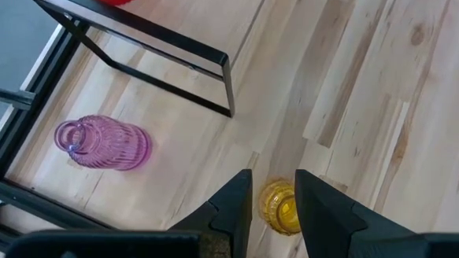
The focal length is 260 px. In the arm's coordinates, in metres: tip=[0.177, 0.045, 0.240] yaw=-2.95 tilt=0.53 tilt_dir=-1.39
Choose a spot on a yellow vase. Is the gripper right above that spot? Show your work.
Yellow vase: at (277, 201)
Spot straight below the gripper: (260, 183)
Offset right in the picture: about 0.015 m
Offset up in the picture: about -0.018 m
Picture right, in the arm's axes = (cos(yaw), sin(yaw)) = (cos(-2.95), sin(-2.95)) = (-0.982, -0.190)
Picture up, in the arm's axes = (-sin(yaw), cos(yaw)) = (0.190, -0.982)
Move = offset right * picture right + offset up * picture up = 0.015 * (-0.982, -0.190) + (-0.018) * (0.190, -0.982) = (-0.018, 0.015) m
Goal = tip + move = (0.177, 0.045) + (-0.018, 0.015) = (0.159, 0.060) m
Length of the move = sqrt((-0.018)^2 + 0.015^2) = 0.023 m
Lined up (within 0.02 m)? 0.023 >= 0.02, so no
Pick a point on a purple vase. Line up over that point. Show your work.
Purple vase: at (105, 143)
Spot straight below the gripper: (260, 183)
Offset right in the picture: about -0.168 m
Offset up in the picture: about 0.042 m
Picture right, in the arm's axes = (cos(yaw), sin(yaw)) = (cos(-2.95), sin(-2.95)) = (-0.982, -0.190)
Picture up, in the arm's axes = (-sin(yaw), cos(yaw)) = (0.190, -0.982)
Move = offset right * picture right + offset up * picture up = -0.168 * (-0.982, -0.190) + 0.042 * (0.190, -0.982) = (0.173, -0.009) m
Goal = tip + move = (0.177, 0.045) + (0.173, -0.009) = (0.350, 0.036) m
Length of the move = sqrt(0.173^2 + (-0.009)^2) = 0.173 m
Lined up before the move (within 0.02 m)? 0.173 >= 0.02, so no
